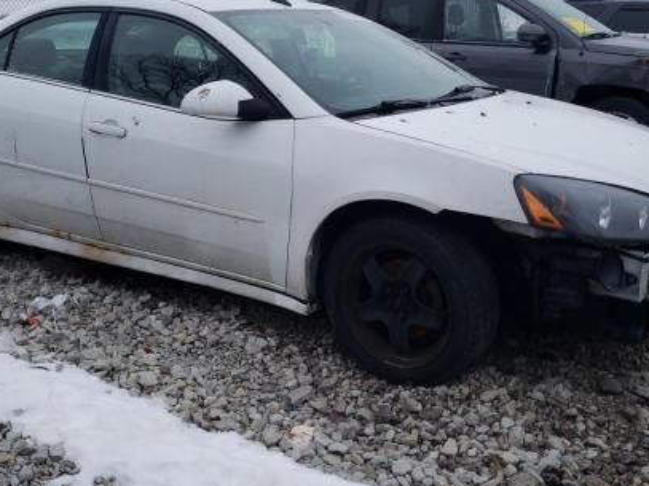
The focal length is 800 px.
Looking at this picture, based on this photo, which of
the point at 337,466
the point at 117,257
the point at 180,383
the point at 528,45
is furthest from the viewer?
the point at 528,45

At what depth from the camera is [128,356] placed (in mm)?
3553

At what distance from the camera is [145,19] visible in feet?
12.7

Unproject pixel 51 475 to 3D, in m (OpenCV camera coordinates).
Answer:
(-0.91, 0.78, 2.69)

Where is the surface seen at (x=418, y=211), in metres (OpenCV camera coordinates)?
(0.37, -0.13, 3.11)

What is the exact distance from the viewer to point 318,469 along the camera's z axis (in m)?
2.76

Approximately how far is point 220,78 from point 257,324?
1174 millimetres

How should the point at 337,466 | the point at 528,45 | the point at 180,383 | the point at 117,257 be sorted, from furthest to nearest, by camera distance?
the point at 528,45
the point at 117,257
the point at 180,383
the point at 337,466

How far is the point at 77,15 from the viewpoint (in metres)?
4.11

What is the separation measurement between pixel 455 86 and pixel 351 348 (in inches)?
58.7

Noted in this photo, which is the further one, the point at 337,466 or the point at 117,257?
the point at 117,257

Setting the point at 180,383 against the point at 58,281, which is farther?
the point at 58,281

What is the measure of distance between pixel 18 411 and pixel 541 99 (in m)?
2.91

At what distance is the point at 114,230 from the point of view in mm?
3913

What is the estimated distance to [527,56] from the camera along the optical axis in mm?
6746

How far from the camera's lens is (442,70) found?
13.7 feet

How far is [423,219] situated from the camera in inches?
122

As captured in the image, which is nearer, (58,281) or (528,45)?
(58,281)

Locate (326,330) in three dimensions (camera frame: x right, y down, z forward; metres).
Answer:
(0.01, 0.41, 3.80)

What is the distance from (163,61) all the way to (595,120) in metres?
2.08

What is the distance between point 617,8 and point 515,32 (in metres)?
4.03

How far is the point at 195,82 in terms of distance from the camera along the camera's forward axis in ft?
11.9

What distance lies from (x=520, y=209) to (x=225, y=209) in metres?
1.29
